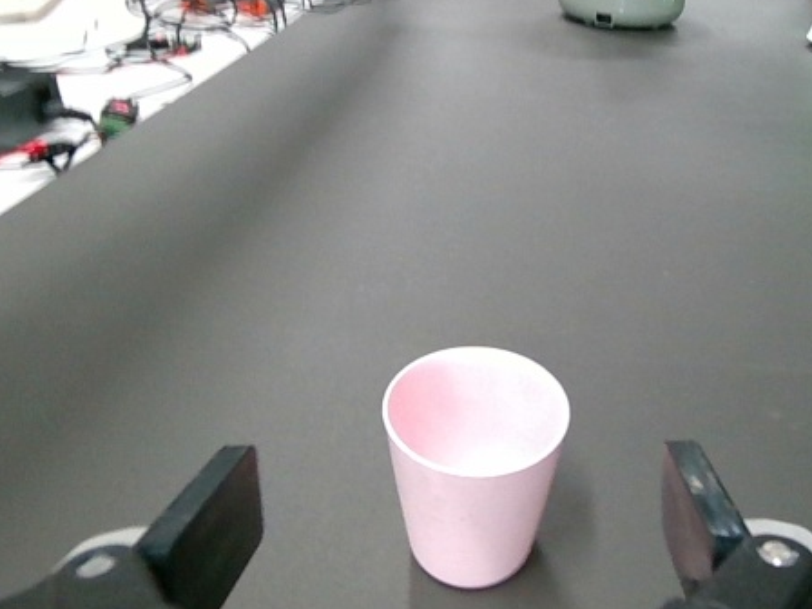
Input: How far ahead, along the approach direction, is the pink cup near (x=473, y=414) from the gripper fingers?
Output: To be level with the pink cup near (x=473, y=414), the gripper must still advance 0.157 metres.
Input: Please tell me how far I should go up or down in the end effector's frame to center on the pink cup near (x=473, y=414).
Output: For the arm to point straight at the pink cup near (x=473, y=414), its up/down shift in the end effector's frame is 0.038 metres down.
